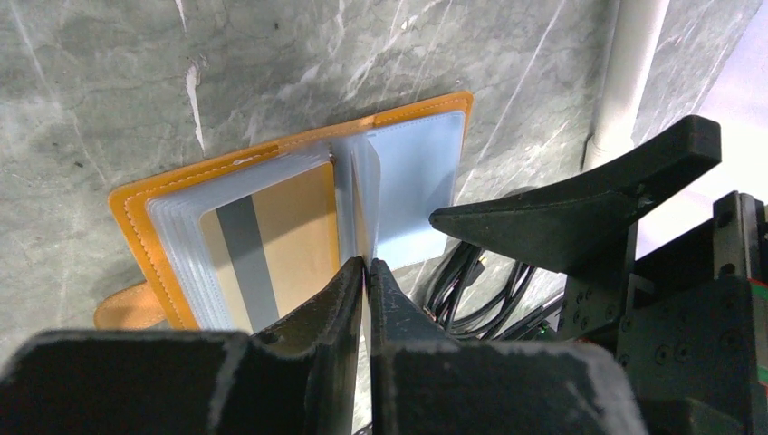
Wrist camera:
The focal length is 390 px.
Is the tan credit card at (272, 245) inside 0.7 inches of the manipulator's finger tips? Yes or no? No
